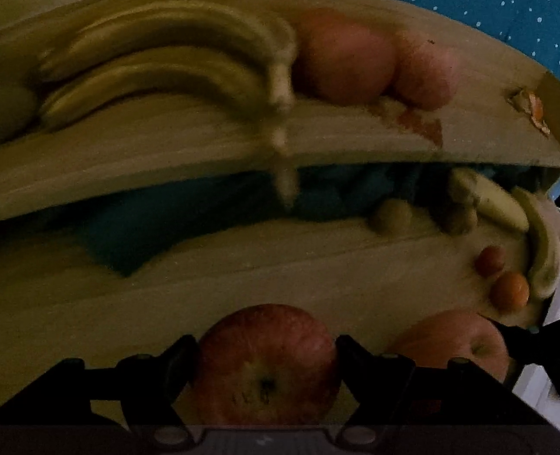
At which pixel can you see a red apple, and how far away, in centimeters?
(266,365), 10.9 centimeters

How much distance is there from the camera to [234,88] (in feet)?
0.536

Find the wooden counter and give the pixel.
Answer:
(133, 293)

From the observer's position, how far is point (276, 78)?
151 millimetres

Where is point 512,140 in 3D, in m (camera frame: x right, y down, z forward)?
(0.225, -0.091, 0.245)

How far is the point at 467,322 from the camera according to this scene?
0.143 metres

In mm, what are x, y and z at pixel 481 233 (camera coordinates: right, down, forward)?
(186, 0, 256)

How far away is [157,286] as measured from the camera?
183 mm

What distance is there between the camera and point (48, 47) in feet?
0.423

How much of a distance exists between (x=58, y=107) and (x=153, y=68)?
0.060 meters

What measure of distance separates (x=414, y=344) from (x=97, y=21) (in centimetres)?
24.2

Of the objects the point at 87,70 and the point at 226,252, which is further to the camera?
the point at 226,252

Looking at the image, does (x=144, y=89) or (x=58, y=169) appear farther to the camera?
(x=144, y=89)

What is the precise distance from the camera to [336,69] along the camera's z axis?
0.572 feet

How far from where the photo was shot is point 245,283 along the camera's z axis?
19.5 cm

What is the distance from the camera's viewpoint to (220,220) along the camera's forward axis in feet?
0.651

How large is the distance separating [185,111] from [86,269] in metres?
0.118

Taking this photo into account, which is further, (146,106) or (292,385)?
(146,106)

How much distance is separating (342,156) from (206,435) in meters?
0.162
